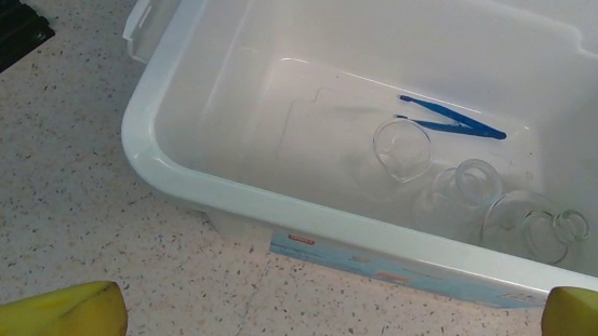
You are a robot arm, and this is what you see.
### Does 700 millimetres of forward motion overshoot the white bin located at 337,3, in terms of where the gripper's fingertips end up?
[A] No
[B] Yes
B

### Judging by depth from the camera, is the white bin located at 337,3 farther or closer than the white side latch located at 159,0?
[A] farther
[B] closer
A

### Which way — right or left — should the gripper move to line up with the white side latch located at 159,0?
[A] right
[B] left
B

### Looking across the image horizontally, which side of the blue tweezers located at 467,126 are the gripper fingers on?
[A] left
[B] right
A

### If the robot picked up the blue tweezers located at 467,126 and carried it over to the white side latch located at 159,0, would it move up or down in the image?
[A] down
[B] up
B

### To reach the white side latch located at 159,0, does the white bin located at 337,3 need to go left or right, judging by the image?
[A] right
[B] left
B

